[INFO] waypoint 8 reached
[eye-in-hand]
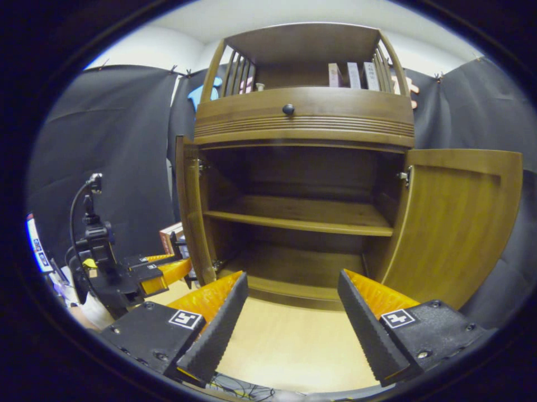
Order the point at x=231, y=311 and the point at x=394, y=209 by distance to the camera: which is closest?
the point at x=231, y=311
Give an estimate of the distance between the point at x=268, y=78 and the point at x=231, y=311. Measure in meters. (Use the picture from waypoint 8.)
0.993 m
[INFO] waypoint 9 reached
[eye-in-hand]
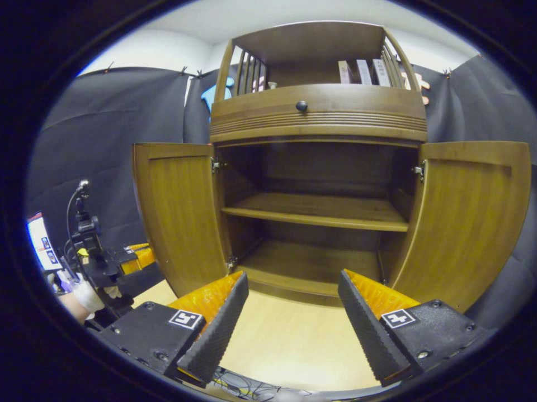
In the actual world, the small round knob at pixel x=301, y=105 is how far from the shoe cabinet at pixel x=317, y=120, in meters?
0.054 m
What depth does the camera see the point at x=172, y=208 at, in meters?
0.362 m
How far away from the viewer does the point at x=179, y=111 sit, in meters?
0.866 m
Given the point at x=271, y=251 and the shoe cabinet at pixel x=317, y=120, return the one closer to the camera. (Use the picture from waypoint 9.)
the shoe cabinet at pixel x=317, y=120
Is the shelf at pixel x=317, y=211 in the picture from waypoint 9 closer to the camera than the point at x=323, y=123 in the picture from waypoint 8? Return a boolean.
false
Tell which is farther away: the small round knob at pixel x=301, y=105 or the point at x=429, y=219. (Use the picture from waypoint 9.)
the small round knob at pixel x=301, y=105
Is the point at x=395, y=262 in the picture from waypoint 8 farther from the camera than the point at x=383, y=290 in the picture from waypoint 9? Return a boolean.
true
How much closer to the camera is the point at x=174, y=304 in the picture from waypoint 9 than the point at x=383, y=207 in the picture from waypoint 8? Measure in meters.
0.374 m
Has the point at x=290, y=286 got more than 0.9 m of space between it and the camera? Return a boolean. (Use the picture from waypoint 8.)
false
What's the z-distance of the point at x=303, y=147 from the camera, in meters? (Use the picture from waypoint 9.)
0.714 m
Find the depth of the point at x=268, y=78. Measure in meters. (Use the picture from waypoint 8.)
0.707 m
